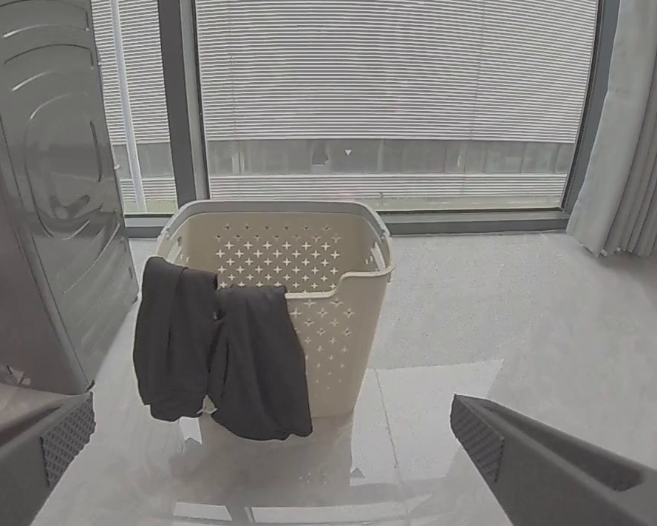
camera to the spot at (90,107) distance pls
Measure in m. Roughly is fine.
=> about 0.65 m
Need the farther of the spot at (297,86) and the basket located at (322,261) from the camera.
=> the spot at (297,86)
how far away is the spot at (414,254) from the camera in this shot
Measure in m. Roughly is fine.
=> about 1.28 m
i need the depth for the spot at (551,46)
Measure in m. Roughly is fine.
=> about 1.16 m
